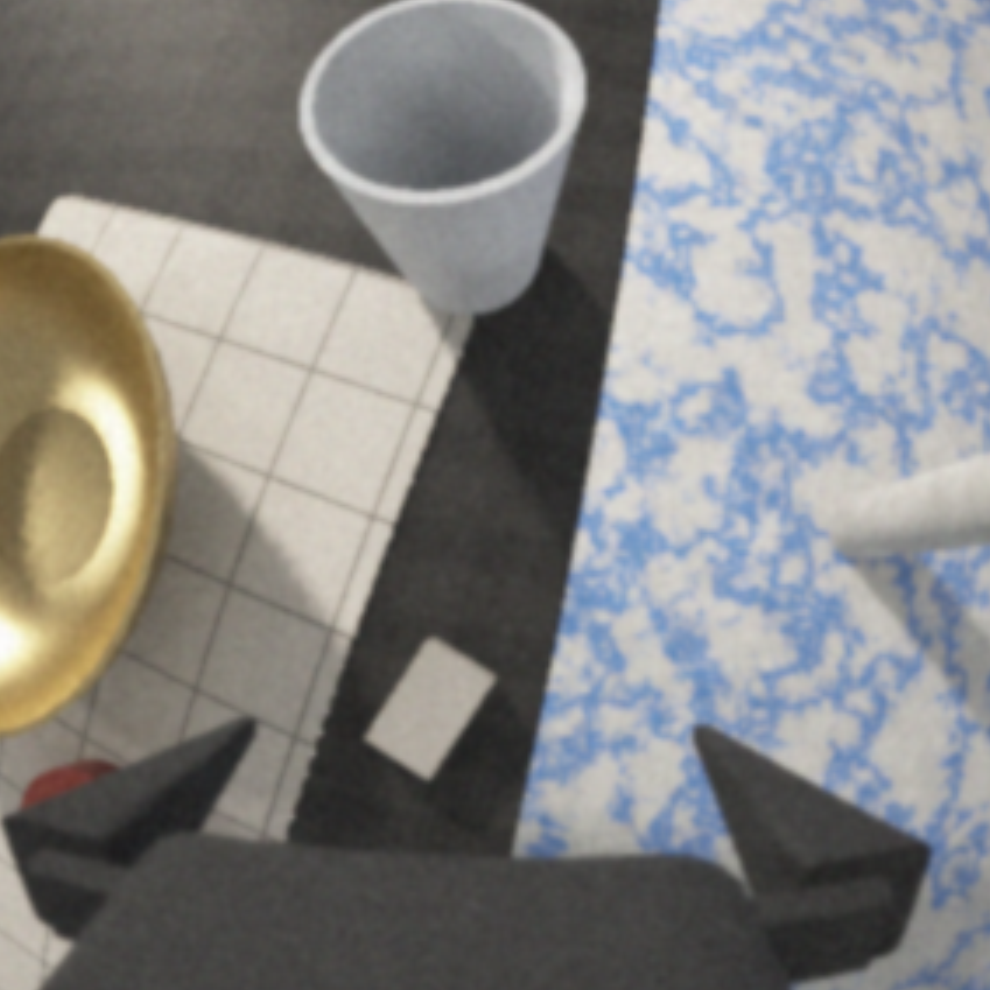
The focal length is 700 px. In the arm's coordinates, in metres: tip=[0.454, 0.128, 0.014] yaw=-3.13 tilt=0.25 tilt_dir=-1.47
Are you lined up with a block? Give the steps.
Block: pixel (432, 708)
Spot straight below the gripper: (492, 681)
Error right in the image: about -0.018 m
Error up in the image: about -0.008 m
Image right, in the arm's axes = (cos(yaw), sin(yaw)) = (cos(-3.13), sin(-3.13)) = (-1.000, -0.012)
Image up, in the arm's axes = (-sin(yaw), cos(yaw)) = (0.012, -1.000)
Move = error right * image right + error up * image up = -0.018 * (-1.000, -0.012) + (-0.008) * (0.012, -1.000) = (0.018, 0.008) m
New position = tip + move = (0.454, 0.128) + (0.018, 0.008) = (0.472, 0.136) m
Distance to move = sqrt(0.018^2 + 0.008^2) = 0.01970 m
Lined up (within 0.02 m)? 0.01970 < 0.02, so yes
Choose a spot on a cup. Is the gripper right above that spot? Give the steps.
Cup: pixel (442, 131)
Spot straight below the gripper: (492, 681)
Error right in the image: about -0.015 m
Error up in the image: about 0.180 m
Image right, in the arm's axes = (cos(yaw), sin(yaw)) = (cos(-3.13), sin(-3.13)) = (-1.000, -0.012)
Image up, in the arm's axes = (-sin(yaw), cos(yaw)) = (0.012, -1.000)
Move = error right * image right + error up * image up = -0.015 * (-1.000, -0.012) + 0.180 * (0.012, -1.000) = (0.017, -0.180) m
New position = tip + move = (0.454, 0.128) + (0.017, -0.180) = (0.471, -0.052) m
Distance to move = sqrt(0.017^2 + (-0.180)^2) = 0.181 m
Lined up (within 0.02 m)? 0.181 >= 0.02, so no
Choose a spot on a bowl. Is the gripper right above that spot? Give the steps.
Bowl: pixel (5, 488)
Spot straight below the gripper: (492, 681)
Error right in the image: about -0.206 m
Error up in the image: about 0.065 m
Image right, in the arm's axes = (cos(yaw), sin(yaw)) = (cos(-3.13), sin(-3.13)) = (-1.000, -0.012)
Image up, in the arm's axes = (-sin(yaw), cos(yaw)) = (0.012, -1.000)
Move = error right * image right + error up * image up = -0.206 * (-1.000, -0.012) + 0.065 * (0.012, -1.000) = (0.207, -0.063) m
New position = tip + move = (0.454, 0.128) + (0.207, -0.063) = (0.661, 0.065) m
Distance to move = sqrt(0.207^2 + (-0.063)^2) = 0.216 m
Lined up (within 0.02 m)? 0.216 >= 0.02, so no
